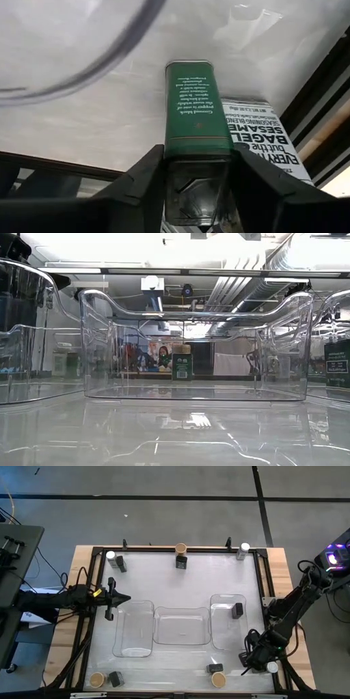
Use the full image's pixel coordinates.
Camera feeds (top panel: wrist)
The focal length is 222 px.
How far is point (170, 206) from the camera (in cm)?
9.8
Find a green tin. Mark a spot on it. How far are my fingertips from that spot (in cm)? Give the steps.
Where the fingertips would meet: at (198, 153), depth ≈ 10.9 cm
Green tin: at (193, 109), depth ≈ 10.9 cm
Ahead = object depth − fingertip depth = 10.9 − 10.9 = 0.0 cm
Right of the fingertips ≈ -0.2 cm
Down from the fingertips ≈ -2.1 cm
Distance = √(ahead² + right² + down²) = √(0.0² + (-0.2)² + (-2.1)²) = 2.1 cm
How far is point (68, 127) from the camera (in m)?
0.197
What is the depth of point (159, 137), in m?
0.209
